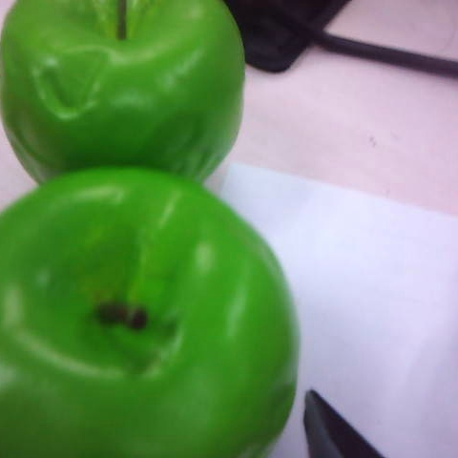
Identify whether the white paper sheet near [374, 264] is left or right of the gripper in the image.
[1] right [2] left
1

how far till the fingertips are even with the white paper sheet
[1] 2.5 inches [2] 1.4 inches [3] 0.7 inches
1

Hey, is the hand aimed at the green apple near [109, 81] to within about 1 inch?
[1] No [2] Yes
1

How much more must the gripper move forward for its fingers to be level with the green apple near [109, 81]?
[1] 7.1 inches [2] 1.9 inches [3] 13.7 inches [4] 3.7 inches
2

